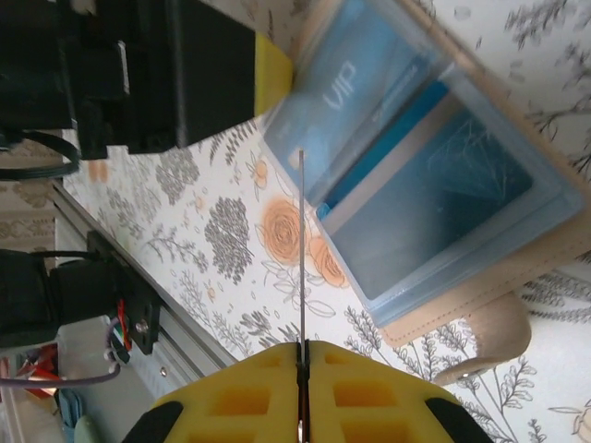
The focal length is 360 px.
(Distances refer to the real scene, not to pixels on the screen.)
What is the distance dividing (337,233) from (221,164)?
119 millimetres

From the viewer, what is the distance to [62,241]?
0.602 meters

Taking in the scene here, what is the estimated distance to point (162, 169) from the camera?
0.326m

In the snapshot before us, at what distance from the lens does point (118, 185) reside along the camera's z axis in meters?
0.404

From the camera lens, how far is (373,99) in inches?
6.17

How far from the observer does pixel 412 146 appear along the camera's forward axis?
0.484 ft

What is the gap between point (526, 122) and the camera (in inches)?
5.01

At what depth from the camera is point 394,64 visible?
14.8 cm

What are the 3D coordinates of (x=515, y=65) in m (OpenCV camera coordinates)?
(0.078, -0.056, 0.128)

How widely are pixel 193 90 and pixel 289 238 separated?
0.102 m

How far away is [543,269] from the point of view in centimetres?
12.5

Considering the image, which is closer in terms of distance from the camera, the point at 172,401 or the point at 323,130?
the point at 172,401

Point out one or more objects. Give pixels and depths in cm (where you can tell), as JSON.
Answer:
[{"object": "thin plastic credit card", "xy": [300, 250]}, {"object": "blue card", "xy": [342, 102], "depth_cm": 16.9}]

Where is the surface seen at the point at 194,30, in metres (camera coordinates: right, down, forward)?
(-0.040, -0.074, 0.139)

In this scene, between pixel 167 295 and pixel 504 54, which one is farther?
pixel 167 295

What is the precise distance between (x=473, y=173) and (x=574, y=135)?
32mm

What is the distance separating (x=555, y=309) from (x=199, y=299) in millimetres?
247

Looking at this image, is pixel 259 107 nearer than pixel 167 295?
Yes
